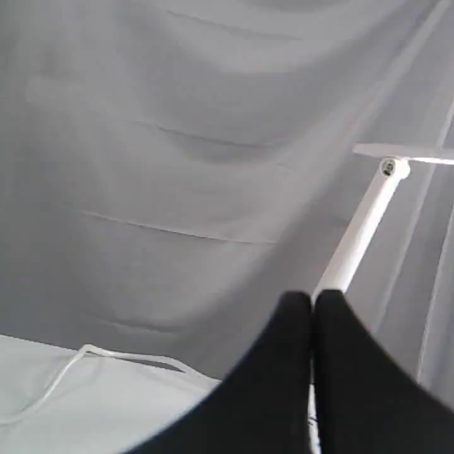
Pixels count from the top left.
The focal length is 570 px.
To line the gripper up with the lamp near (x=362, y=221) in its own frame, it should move 0.059 meters right and 0.148 meters down.
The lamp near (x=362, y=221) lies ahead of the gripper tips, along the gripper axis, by 0.415 meters.
